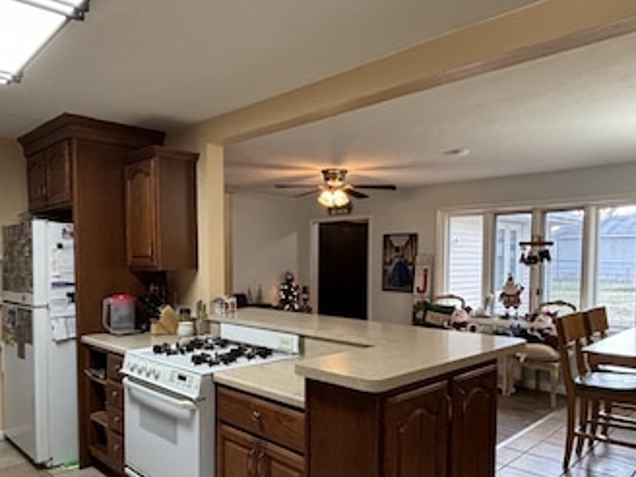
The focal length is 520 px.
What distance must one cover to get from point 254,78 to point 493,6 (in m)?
1.19

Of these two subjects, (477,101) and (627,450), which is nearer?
(477,101)

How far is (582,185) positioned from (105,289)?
4584mm

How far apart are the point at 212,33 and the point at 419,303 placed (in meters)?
4.69

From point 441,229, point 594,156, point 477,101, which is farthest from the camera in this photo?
point 441,229

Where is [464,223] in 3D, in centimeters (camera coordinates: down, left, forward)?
(-14, -175, 638)

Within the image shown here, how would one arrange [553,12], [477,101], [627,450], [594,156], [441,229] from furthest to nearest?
1. [441,229]
2. [594,156]
3. [627,450]
4. [477,101]
5. [553,12]

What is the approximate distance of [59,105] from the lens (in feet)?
10.2

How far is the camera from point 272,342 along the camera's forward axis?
2839 millimetres

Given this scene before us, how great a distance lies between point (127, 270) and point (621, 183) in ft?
14.9

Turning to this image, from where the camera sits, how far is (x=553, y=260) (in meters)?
5.67

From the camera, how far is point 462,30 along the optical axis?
2156 mm

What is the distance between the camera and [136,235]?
137 inches

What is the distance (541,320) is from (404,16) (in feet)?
13.3

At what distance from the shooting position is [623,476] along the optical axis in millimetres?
3286

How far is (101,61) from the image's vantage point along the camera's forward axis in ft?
7.99

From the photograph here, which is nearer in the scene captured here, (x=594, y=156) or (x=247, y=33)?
(x=247, y=33)

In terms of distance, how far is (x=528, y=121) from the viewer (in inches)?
142

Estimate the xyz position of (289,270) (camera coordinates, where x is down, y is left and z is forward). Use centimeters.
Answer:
(52, 44, 785)

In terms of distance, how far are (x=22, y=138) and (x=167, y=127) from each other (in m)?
1.15

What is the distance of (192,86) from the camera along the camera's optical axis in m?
2.82

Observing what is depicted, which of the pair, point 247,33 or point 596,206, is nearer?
point 247,33

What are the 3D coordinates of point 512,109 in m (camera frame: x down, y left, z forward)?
(-0.77, -1.19, 3.33)
